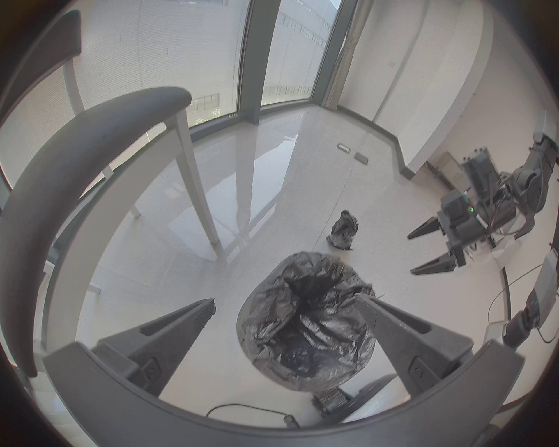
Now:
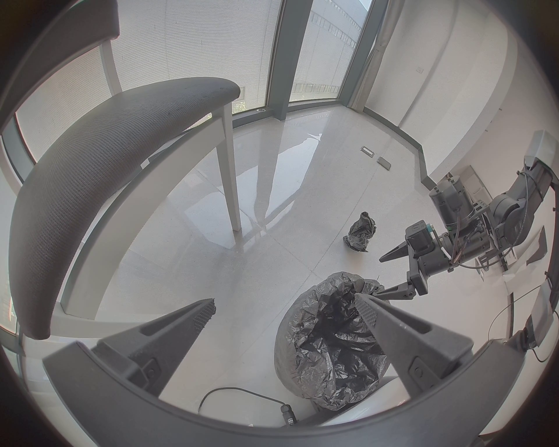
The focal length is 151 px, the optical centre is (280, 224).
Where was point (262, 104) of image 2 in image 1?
[234, 109]
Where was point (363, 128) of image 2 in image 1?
[338, 126]
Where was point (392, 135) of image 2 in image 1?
[367, 130]
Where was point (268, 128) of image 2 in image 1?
[242, 133]
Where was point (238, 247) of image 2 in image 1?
[221, 260]
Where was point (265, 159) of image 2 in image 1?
[241, 165]
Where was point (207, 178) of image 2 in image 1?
[182, 191]
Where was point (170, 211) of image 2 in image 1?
[148, 229]
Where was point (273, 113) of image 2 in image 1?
[246, 117]
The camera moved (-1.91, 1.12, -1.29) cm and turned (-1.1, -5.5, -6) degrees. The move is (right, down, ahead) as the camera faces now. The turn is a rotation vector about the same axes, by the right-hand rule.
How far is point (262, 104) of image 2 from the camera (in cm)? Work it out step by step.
Same point in image 1: (234, 109)
Lens distortion: too large to triangulate
Depth ≈ 98.3 cm
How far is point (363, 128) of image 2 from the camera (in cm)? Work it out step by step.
Same point in image 1: (338, 126)
Lens distortion: too large to triangulate
Depth ≈ 136.0 cm
